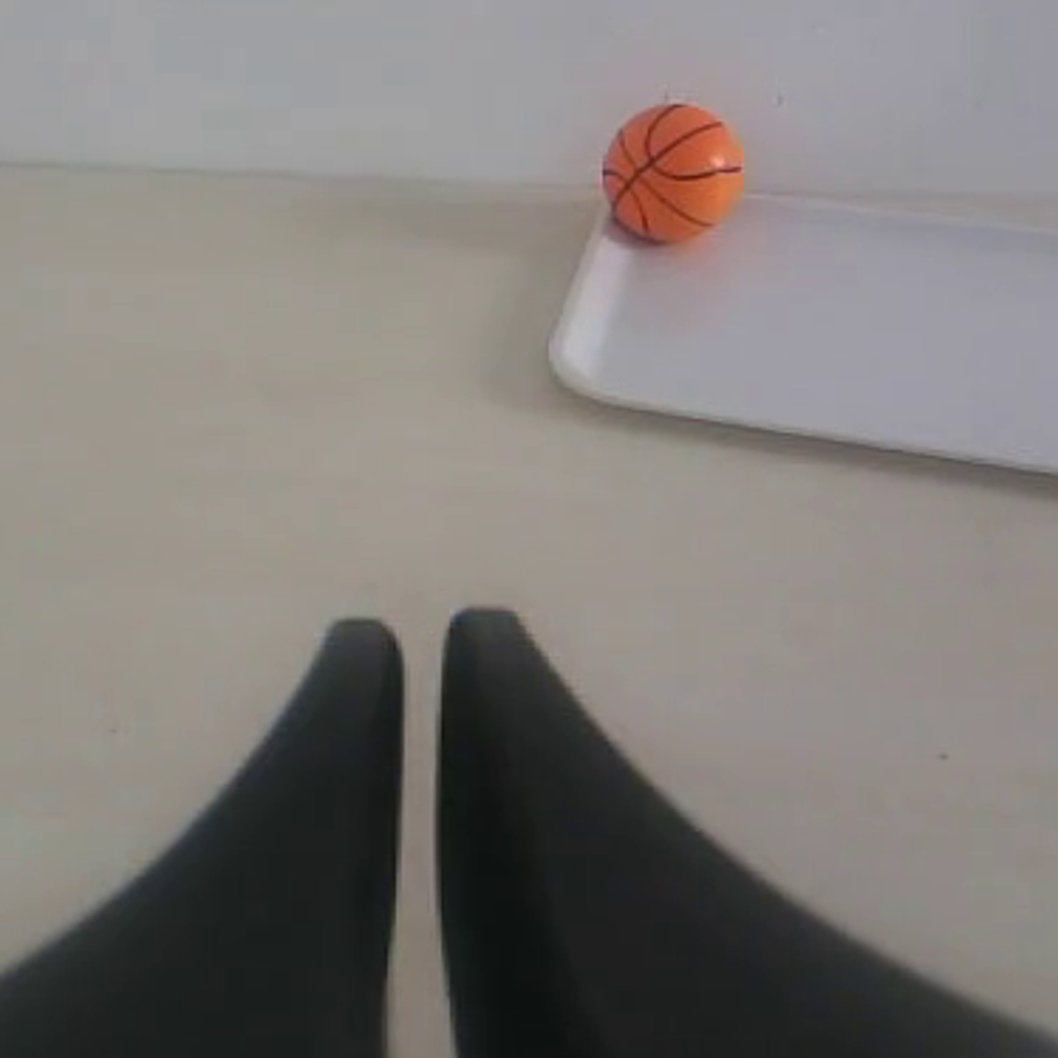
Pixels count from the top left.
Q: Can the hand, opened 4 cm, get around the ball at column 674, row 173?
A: No.
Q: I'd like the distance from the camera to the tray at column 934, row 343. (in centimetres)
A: It's about 55.2 cm away.
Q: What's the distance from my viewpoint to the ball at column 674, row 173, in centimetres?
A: About 59.6 cm.
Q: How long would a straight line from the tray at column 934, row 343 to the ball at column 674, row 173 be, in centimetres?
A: The distance is about 12.8 cm.
